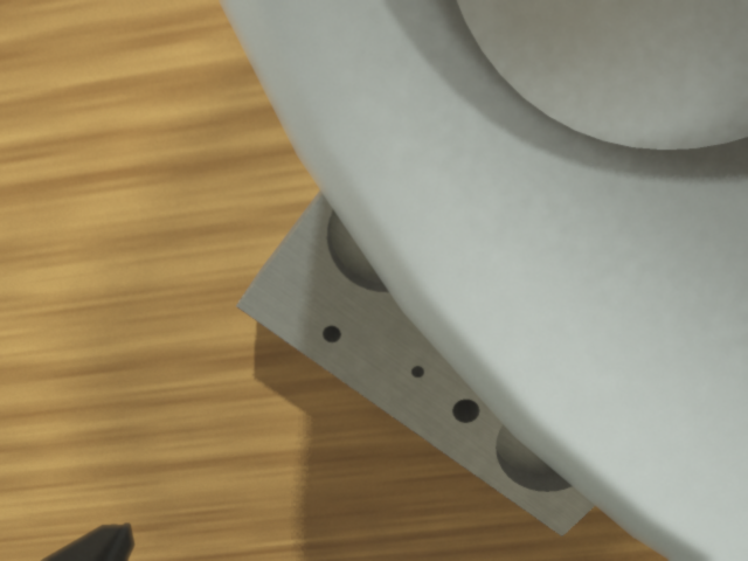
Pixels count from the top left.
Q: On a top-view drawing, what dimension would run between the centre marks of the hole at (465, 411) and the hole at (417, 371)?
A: ~0.8 inches.
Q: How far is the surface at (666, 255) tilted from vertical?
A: ~10 deg.
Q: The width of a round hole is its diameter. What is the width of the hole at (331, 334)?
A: ~0.2 inches.
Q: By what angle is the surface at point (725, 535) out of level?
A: ~88 deg.
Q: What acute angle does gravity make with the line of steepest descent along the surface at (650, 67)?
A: ~90 deg.
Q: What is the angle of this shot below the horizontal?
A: ~71 deg.
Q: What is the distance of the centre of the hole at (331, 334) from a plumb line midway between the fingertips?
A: ~0.9 inches.
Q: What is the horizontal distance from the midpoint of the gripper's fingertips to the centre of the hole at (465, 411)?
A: ~1.6 inches.
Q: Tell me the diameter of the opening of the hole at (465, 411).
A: ~0.3 inches.
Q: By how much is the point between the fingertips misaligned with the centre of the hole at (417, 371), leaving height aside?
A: ~0.9 inches.
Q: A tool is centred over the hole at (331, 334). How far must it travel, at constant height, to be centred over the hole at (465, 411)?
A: ~1.9 inches.
